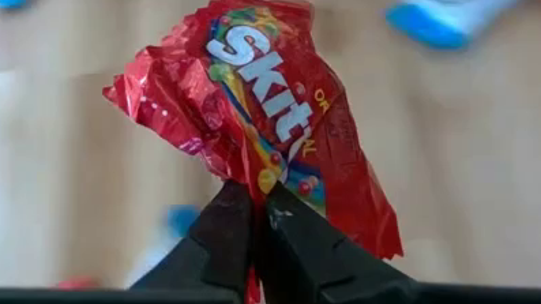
(1) which is nearer, pixel (323,248) or pixel (222,135)
Solution: pixel (323,248)
(2) Estimate the distance between the camera and pixel (389,124). Answer in millimetres. Leave out the unit.
Solution: 205
(3) Does pixel (402,96) appear deeper in the image than pixel (353,162)? True or false?
Solution: True
(4) From where the camera stands, is pixel (40,47) or pixel (514,79) closer?
Solution: pixel (514,79)
(5) In the actual world, pixel (514,79) is how far from pixel (353,162) in millimetres? Leave out the unit.
Solution: 119
